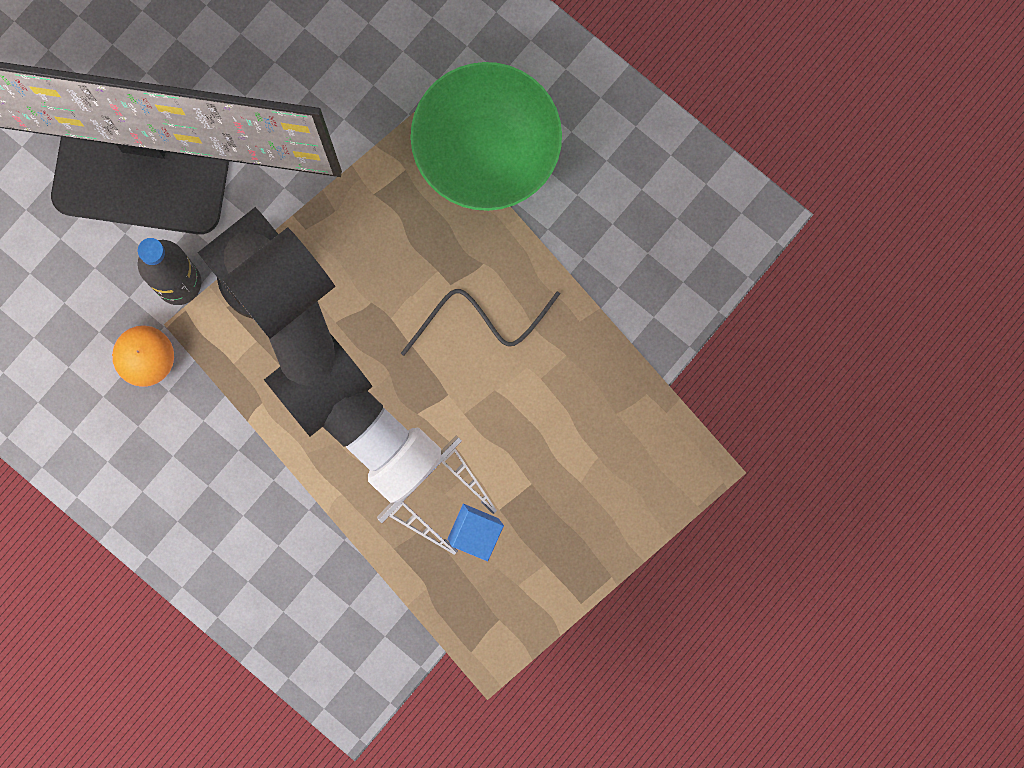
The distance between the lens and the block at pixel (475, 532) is 8.4 ft.
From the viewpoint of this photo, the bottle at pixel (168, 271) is 9.1 ft away.
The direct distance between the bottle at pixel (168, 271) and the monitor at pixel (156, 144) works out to 0.5 ft.
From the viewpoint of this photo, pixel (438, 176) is 9.6 ft away.
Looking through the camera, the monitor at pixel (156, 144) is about 9.3 ft away.
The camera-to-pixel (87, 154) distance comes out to 9.7 ft.
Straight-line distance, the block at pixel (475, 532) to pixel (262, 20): 2.7 ft.
